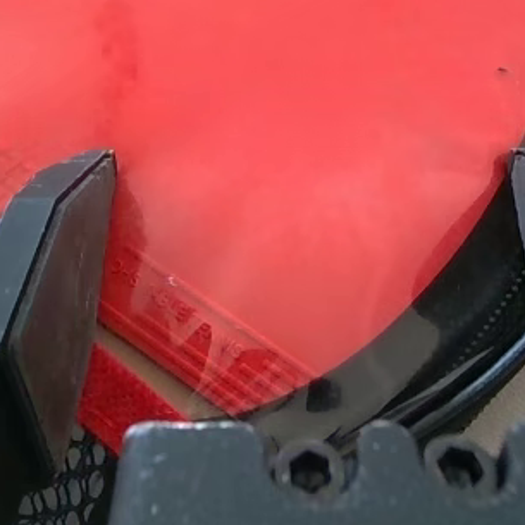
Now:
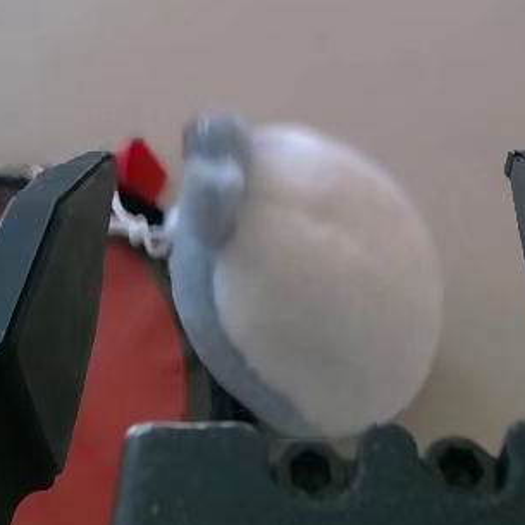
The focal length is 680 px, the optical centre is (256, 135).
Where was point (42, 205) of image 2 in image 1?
on the gripper
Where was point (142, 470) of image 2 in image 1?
on the gripper
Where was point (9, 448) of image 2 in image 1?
on the gripper
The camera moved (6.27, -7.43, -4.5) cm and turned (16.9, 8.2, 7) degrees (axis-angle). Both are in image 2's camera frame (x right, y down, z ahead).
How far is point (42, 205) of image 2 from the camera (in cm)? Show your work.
Same point in image 1: it moves with the camera, so can't triangulate
Depth ≈ 9.7 cm
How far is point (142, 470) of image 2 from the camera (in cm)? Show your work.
Same point in image 1: it moves with the camera, so can't triangulate
Depth ≈ 5.8 cm
